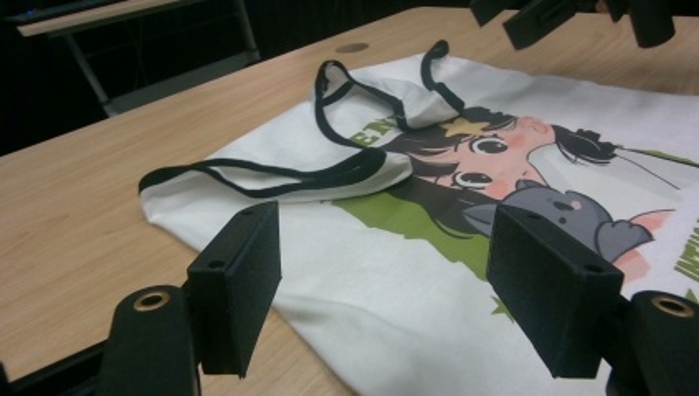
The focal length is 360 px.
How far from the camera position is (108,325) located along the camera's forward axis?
177 mm

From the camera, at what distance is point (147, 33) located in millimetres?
1673

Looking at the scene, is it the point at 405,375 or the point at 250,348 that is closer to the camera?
the point at 250,348

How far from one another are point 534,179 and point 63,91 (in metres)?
1.973

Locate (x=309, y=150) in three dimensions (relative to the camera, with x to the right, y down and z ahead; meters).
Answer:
(-0.031, -0.037, 0.282)

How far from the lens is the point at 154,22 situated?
1667 mm

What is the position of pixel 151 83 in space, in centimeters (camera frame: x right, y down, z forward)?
(-97.8, -56.7, 176.5)

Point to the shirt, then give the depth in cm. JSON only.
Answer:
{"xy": [273, 152], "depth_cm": 28.7}

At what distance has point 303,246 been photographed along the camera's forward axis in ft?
0.646

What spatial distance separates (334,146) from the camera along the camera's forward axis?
283 mm

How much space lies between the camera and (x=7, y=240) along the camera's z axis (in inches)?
9.84

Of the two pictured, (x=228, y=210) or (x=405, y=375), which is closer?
(x=405, y=375)

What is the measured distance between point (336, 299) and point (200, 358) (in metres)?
0.098

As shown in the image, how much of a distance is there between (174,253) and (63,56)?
182.0 centimetres

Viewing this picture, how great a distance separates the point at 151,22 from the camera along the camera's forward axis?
5.454ft

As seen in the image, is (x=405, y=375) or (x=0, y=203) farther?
(x=0, y=203)

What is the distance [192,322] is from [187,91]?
0.468 metres

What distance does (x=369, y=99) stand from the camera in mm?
344
